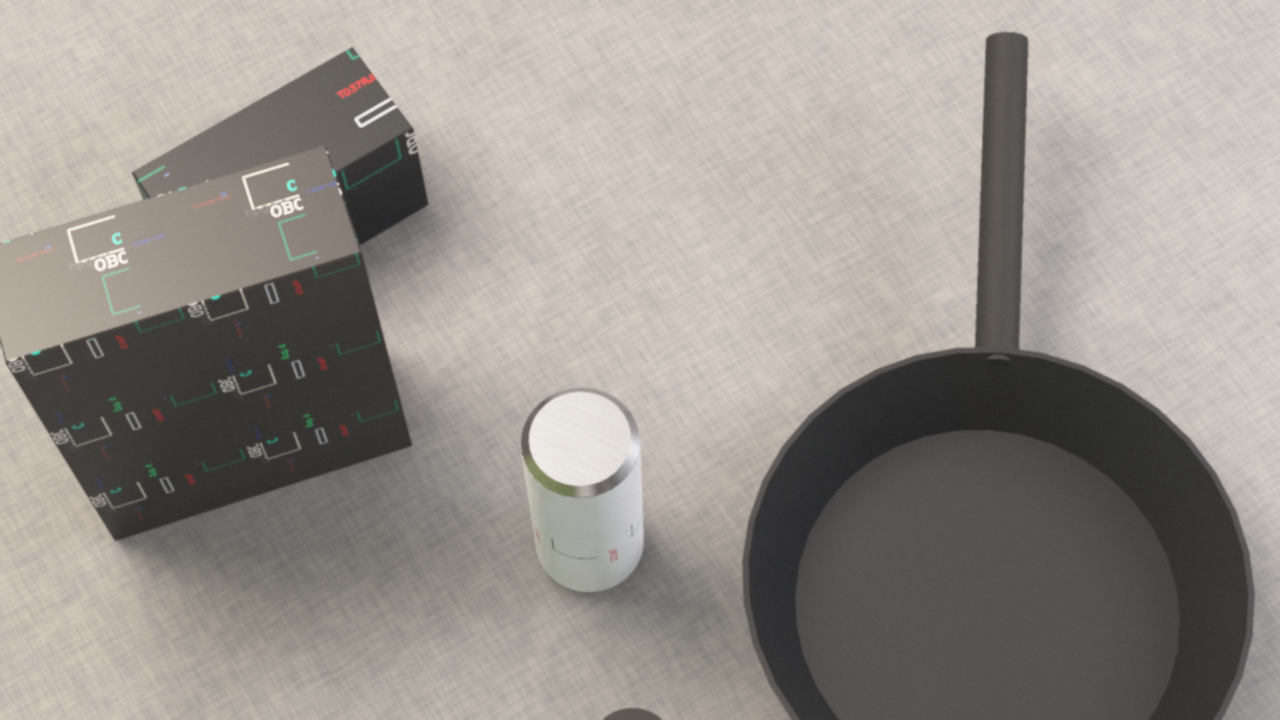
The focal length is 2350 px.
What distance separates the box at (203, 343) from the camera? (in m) 1.018
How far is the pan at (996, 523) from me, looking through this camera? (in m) 1.160
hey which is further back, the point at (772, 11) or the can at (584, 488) point at (772, 11)
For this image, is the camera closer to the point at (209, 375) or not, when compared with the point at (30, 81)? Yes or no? yes
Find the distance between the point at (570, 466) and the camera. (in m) 1.035
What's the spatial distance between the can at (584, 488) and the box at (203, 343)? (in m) 0.177
